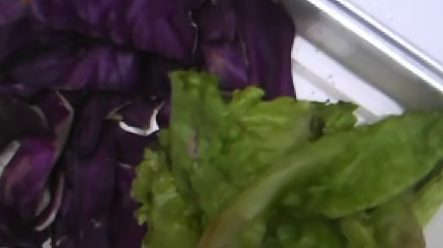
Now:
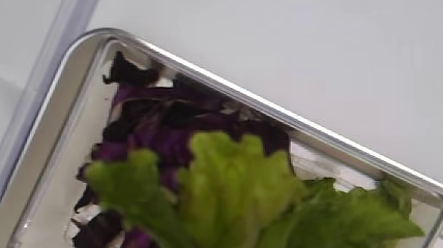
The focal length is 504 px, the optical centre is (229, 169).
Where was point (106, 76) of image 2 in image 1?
out of view
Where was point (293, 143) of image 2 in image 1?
[299, 39]
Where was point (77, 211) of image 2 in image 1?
out of view
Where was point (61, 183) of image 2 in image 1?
out of view
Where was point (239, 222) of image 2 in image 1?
moved
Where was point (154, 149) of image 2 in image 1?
[72, 8]
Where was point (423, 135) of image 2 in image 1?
out of view
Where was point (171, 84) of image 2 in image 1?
out of view
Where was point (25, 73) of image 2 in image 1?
out of view
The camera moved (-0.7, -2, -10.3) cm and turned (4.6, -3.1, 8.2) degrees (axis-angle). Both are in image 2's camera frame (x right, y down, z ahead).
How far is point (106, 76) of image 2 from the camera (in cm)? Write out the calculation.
Same point in image 1: out of view, so can't triangulate
Estimated depth ≈ 27.5 cm
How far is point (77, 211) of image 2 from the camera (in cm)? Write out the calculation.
Same point in image 1: out of view, so can't triangulate
Estimated depth ≈ 30.9 cm
